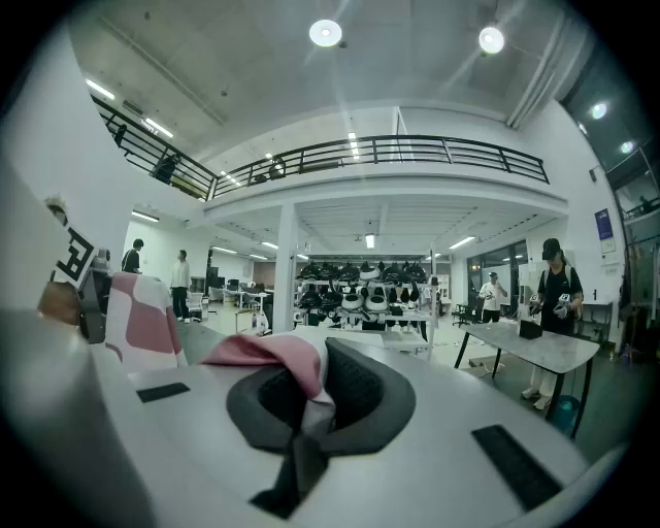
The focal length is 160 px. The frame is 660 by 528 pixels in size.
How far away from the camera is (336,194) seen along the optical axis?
2174mm

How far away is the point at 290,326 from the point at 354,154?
306.6 cm

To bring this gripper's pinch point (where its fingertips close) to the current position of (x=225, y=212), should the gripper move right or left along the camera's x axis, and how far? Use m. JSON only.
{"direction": "left", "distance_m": 2.102}

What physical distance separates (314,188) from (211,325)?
443.1 cm

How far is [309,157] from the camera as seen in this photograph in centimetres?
269.1

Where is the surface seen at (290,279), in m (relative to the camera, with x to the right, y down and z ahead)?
(-0.552, 0.289, 2.257)

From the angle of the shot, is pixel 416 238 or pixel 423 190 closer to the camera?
pixel 423 190

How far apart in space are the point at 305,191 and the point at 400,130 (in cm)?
302.6

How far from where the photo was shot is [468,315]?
412.3 centimetres

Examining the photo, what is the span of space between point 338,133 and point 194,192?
4768 millimetres

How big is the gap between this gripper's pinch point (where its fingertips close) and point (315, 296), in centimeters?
228.3

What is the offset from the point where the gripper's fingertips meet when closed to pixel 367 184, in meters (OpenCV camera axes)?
(0.577, -1.144, 1.962)

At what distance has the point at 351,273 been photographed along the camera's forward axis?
7.017ft

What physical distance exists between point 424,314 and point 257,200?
10.668 feet

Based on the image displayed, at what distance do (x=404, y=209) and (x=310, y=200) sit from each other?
1.869 meters

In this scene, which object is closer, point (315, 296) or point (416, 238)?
point (315, 296)

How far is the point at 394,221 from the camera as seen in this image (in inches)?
135.20

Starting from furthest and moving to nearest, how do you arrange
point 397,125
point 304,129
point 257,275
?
point 257,275 → point 304,129 → point 397,125

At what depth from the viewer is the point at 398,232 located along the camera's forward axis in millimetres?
4129

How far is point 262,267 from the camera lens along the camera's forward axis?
6.760m

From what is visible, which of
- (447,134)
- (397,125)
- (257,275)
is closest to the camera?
(447,134)

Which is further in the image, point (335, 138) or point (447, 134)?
point (335, 138)

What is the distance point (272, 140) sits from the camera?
472.0 centimetres

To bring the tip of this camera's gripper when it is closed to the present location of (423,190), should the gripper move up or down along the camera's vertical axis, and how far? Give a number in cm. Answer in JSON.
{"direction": "up", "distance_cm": 101.6}

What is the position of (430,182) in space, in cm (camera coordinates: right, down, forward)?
(143.9, -109.8, 182.4)

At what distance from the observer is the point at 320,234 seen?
461.5 cm

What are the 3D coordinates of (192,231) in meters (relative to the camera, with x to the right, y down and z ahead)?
(-4.027, -0.860, 3.760)
